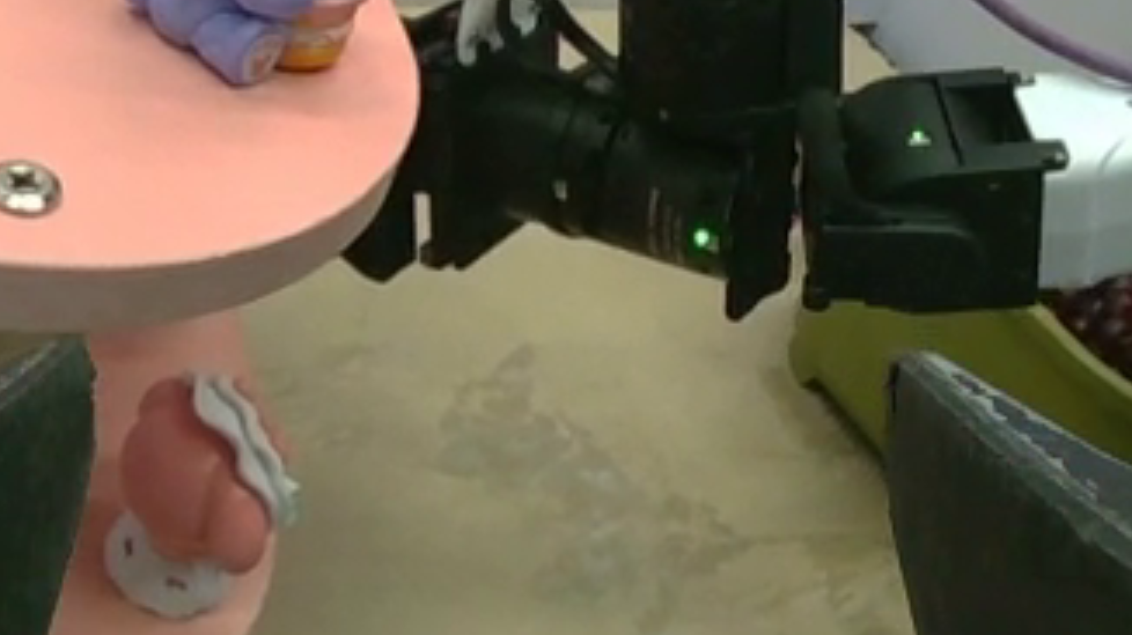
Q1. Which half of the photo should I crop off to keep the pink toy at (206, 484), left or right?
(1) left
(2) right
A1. (2)

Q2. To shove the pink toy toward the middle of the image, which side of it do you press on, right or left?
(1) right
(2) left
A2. (2)

